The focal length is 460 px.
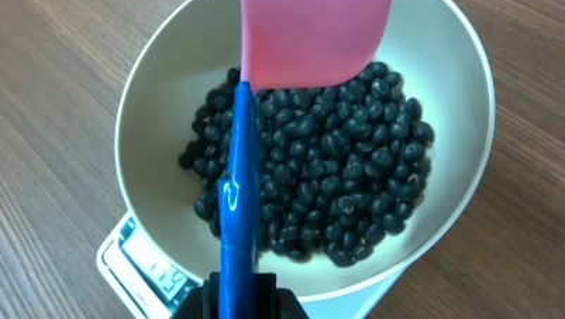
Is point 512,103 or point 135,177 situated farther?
point 512,103

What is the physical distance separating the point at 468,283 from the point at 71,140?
0.983 feet

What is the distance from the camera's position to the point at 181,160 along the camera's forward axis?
0.842ft

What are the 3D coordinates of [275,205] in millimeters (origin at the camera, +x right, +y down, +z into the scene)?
(-4, 24, 240)

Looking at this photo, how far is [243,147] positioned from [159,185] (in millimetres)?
151

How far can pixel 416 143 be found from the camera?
23.5cm

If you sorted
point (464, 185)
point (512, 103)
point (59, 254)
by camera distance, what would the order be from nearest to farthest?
1. point (464, 185)
2. point (512, 103)
3. point (59, 254)

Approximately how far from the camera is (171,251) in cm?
19.7

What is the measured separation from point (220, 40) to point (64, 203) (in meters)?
0.185

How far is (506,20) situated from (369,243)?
176mm

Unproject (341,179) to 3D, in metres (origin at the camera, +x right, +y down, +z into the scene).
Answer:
(0.029, 0.010, 0.235)

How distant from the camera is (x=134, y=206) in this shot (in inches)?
8.07

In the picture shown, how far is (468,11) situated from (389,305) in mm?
193

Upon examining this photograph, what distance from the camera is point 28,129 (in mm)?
372

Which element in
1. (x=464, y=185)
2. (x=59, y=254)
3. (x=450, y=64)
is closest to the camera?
(x=464, y=185)

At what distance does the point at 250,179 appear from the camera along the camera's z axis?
9.0 cm

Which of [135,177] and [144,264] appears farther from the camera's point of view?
[144,264]

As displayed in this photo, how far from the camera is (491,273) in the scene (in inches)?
10.01

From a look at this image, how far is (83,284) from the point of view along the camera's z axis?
0.313 meters

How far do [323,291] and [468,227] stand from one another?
12.3 cm

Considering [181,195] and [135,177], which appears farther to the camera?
[181,195]

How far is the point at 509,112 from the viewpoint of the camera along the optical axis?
27.9 cm

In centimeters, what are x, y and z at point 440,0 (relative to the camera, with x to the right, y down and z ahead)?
(6.7, -6.8, 19.8)
